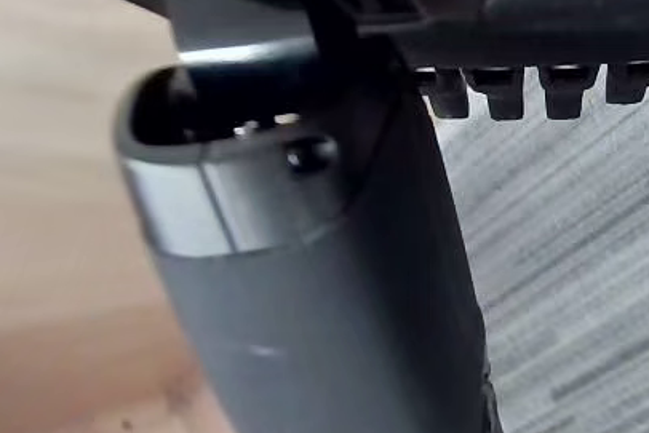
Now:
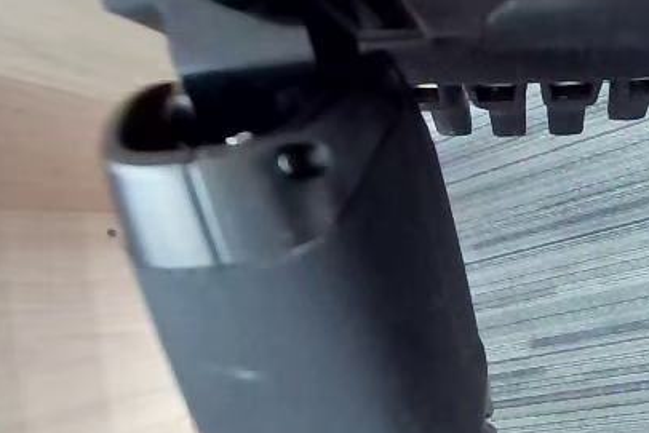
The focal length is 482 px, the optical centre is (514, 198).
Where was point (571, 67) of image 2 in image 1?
on the gripper
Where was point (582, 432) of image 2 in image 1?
out of view
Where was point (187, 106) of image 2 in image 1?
on the gripper
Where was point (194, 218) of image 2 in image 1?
moved
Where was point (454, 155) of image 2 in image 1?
hidden
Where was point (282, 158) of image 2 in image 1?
on the gripper
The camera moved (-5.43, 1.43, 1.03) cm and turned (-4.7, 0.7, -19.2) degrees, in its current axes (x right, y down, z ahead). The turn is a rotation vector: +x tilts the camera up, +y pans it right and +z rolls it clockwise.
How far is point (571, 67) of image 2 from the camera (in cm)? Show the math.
In image 1: it moves with the camera, so can't triangulate
Depth by eye ~ 7.1 cm
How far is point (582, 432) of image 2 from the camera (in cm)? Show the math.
In image 1: out of view, so can't triangulate
Depth by eye ~ 57.1 cm
